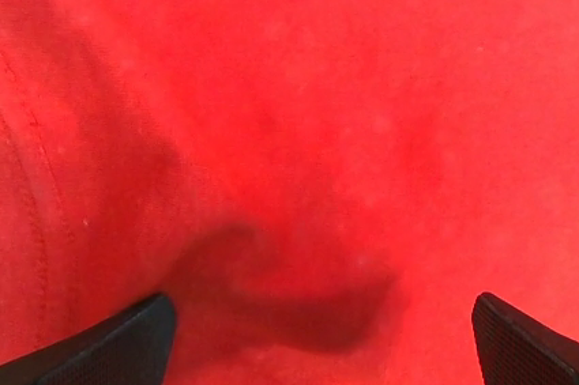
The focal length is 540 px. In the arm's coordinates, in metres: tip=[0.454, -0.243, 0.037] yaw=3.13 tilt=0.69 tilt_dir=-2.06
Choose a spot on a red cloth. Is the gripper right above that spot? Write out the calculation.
Red cloth: at (327, 123)
Going straight down, the gripper lands at: (308, 293)
Gap right in the picture ≈ 0.008 m
Gap up in the picture ≈ 0.049 m
Picture right, in the arm's axes = (cos(yaw), sin(yaw)) = (cos(3.13), sin(3.13)) = (-1.000, 0.012)
Picture up, in the arm's axes = (-sin(yaw), cos(yaw)) = (-0.012, -1.000)
Move = gap right · picture right + gap up · picture up = 0.008 · (-1.000, 0.012) + 0.049 · (-0.012, -1.000) = (-0.009, -0.049) m
Goal = tip + move = (0.454, -0.243) + (-0.009, -0.049) = (0.445, -0.292) m
Length of the move = √((-0.009)² + (-0.049)²) = 0.050 m
Lined up (within 0.02 m)? 0.050 ≥ 0.02, so no
